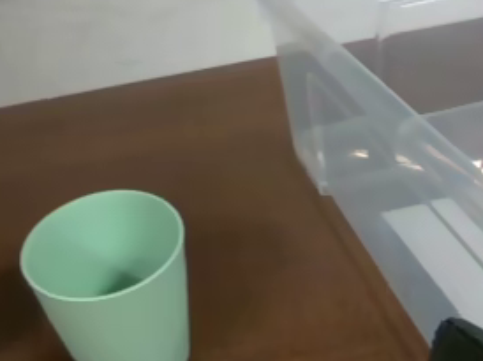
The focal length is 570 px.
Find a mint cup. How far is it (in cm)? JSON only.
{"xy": [103, 247], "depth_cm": 30.8}
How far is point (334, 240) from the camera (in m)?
0.359
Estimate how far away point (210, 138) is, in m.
0.496
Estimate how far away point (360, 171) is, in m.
0.307
